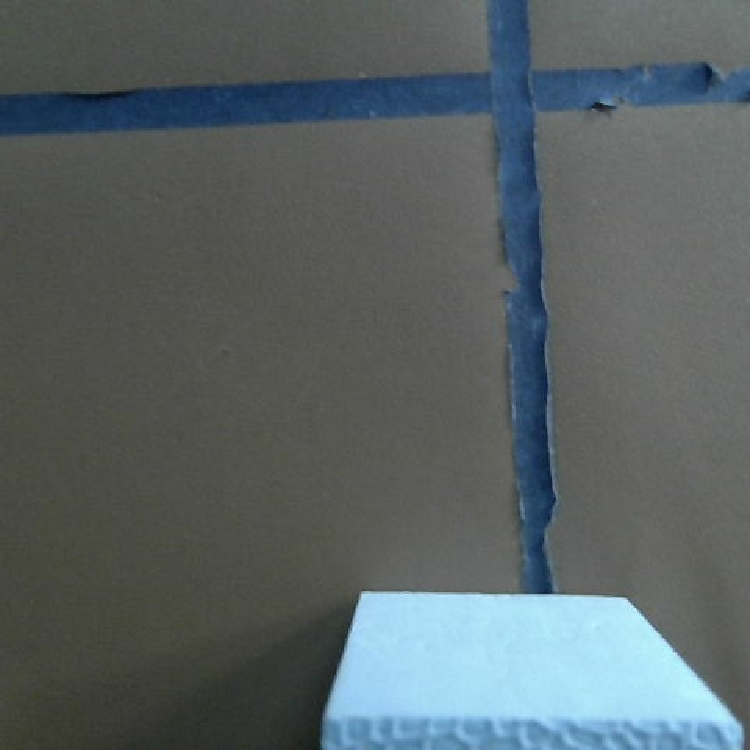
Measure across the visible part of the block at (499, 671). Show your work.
True size ≈ 6.0 cm
Edge pixels: (339, 671), (691, 671)
Apparent size = 691 − 339 = 352 px
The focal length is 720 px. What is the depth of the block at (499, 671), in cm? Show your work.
Depth = focal length × true size ÷ apparent size = 720 × 6.0 ÷ 352 = 12.3 cm
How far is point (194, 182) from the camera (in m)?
0.170
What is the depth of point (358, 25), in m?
0.173
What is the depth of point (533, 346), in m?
0.170
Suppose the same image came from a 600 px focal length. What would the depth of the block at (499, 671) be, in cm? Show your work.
Depth = focal length × true size ÷ apparent size = 600 × 6.0 ÷ 352 = 10.2 cm
